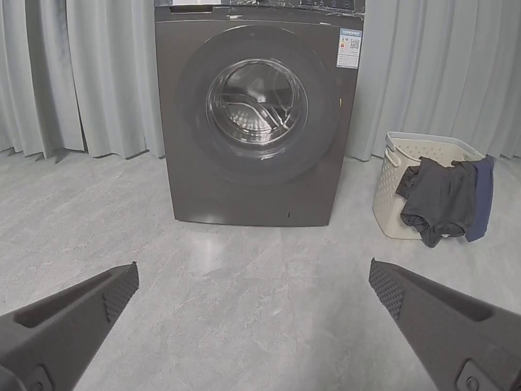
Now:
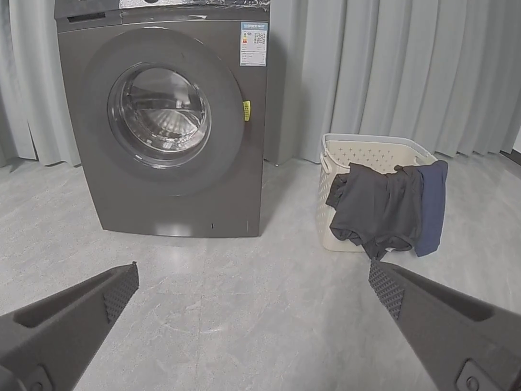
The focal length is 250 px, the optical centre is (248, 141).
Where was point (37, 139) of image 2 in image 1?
[89, 130]
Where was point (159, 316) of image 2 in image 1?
[251, 300]
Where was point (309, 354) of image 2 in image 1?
[391, 326]
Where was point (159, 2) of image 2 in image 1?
[269, 2]
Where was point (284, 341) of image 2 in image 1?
[369, 315]
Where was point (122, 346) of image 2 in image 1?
[220, 331]
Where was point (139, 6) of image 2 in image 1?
[249, 4]
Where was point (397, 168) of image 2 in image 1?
[454, 163]
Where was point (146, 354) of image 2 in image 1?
[246, 337]
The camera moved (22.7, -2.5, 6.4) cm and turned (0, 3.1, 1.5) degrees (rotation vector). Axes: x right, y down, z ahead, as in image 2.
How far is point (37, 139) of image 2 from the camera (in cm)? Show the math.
Same point in image 1: (89, 130)
Lens distortion: too large to triangulate
Estimated depth ≈ 117.0 cm
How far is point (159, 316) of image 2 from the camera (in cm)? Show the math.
Same point in image 1: (251, 300)
Lens distortion: too large to triangulate
Estimated depth ≈ 57.0 cm
